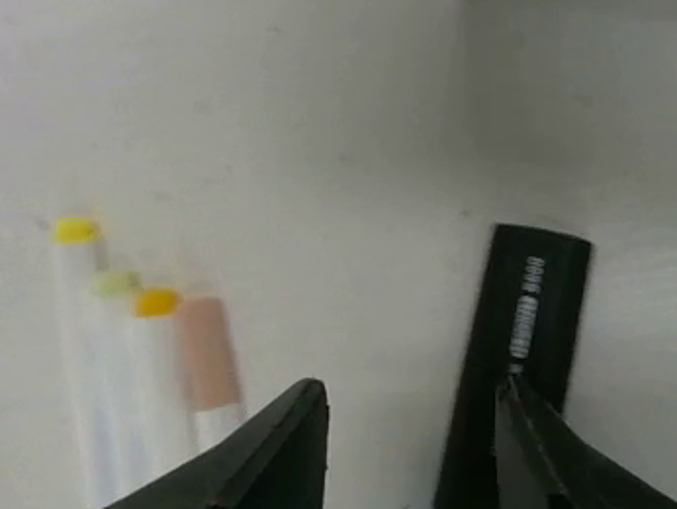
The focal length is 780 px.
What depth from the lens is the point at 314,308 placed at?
8.34 inches

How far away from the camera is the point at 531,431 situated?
10.8cm

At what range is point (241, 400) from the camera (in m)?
0.222

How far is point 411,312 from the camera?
200 millimetres

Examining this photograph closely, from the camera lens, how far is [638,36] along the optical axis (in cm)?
17.0

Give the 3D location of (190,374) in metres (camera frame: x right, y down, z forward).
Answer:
(-0.041, 0.034, 0.225)

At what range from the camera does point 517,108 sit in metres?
0.184

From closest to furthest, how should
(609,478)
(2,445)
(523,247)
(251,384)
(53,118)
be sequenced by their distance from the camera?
(609,478)
(523,247)
(251,384)
(53,118)
(2,445)

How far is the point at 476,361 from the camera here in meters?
0.182

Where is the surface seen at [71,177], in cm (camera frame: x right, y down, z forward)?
(-7.9, -2.3, 24.3)

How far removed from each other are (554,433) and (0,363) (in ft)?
0.685

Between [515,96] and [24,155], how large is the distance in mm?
152

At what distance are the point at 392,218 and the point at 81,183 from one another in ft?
0.325

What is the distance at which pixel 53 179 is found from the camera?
24.5 centimetres

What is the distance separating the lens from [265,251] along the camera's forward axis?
0.711 ft

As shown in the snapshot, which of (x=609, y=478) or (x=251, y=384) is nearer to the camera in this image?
(x=609, y=478)

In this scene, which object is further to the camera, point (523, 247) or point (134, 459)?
point (134, 459)

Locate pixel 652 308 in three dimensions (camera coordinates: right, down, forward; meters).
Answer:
(0.074, 0.013, 0.174)

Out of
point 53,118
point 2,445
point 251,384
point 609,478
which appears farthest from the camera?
point 2,445

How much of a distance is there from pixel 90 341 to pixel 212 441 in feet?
0.171

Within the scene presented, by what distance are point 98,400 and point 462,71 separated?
148 mm

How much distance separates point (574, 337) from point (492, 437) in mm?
31
